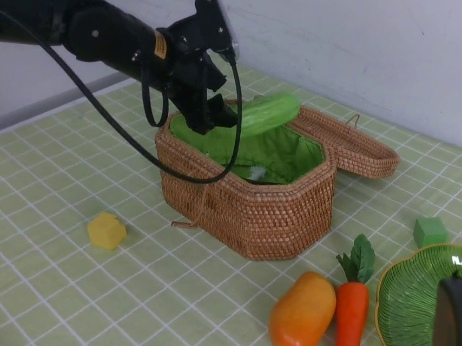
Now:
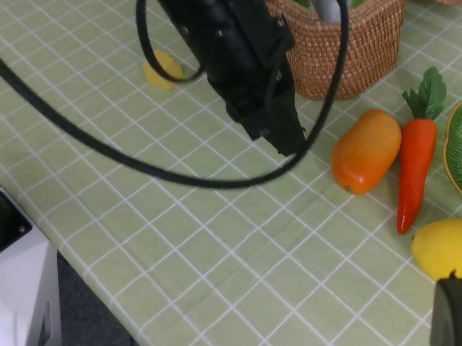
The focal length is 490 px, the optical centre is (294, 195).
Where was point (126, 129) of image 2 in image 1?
[63, 290]
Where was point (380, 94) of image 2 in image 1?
[316, 256]
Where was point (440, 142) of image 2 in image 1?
[372, 304]
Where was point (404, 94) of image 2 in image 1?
[338, 257]
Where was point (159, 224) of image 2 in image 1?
out of view
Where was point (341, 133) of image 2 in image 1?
[280, 294]
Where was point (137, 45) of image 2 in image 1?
[83, 205]
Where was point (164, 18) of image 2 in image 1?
[114, 180]
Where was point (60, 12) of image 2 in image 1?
[10, 172]
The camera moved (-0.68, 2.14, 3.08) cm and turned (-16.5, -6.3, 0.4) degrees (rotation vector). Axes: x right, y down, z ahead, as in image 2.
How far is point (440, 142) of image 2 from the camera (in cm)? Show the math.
Same point in image 1: (372, 304)
Lens distortion: small
With the camera's turn undone = (372, 304) rotated by (16.5, 6.3, -0.4) degrees = (427, 161)
Parallax in y = 161 − 142 = 19 px
Pixels from centre = 161 − 195 = -34 px
Depth = (focal length × move down − pixels from centre × move ahead) ÷ parallax = (490 × 2.14 − (-34) × 3.08) ÷ 19 = (1048.6 − (-104.72)) ÷ 19 = 1153.32 ÷ 19 = 60.7 cm
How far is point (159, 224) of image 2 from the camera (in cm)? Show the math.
Same point in image 1: out of view, so can't triangulate
Estimated depth ≈ 55.8 cm
